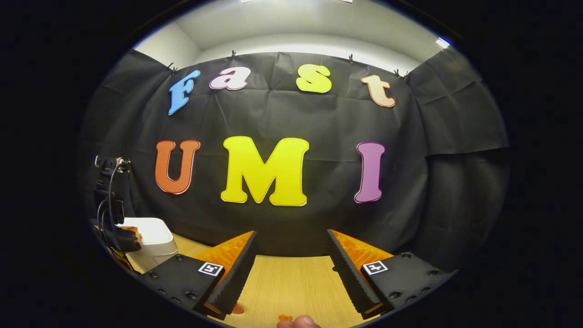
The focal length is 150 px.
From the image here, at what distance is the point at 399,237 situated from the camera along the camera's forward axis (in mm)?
569

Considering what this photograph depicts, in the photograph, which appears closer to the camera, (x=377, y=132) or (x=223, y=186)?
(x=223, y=186)

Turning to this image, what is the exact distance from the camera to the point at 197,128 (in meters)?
0.57

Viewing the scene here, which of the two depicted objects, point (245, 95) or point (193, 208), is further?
point (245, 95)

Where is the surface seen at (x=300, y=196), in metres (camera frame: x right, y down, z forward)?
(0.034, 0.123, 0.554)

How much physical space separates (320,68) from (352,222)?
99.5 centimetres

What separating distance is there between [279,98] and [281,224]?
64.8 centimetres

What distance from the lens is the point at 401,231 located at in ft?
1.87

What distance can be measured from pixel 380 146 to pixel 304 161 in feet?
1.28

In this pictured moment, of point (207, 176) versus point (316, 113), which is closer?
point (207, 176)

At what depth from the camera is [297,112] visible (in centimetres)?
61.7

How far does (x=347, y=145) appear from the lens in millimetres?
599

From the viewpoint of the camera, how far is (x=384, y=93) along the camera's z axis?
2.268 feet

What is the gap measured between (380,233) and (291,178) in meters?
0.57

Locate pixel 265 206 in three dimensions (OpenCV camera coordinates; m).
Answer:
(-0.106, 0.168, 0.550)

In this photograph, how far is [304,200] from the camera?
0.55 m

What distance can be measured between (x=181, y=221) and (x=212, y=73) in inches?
37.85

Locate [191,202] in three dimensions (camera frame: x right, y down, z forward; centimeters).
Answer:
(-46.0, 17.5, 53.7)

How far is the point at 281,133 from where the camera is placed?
58.8 cm

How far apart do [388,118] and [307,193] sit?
654 millimetres

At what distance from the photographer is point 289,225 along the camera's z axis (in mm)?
556
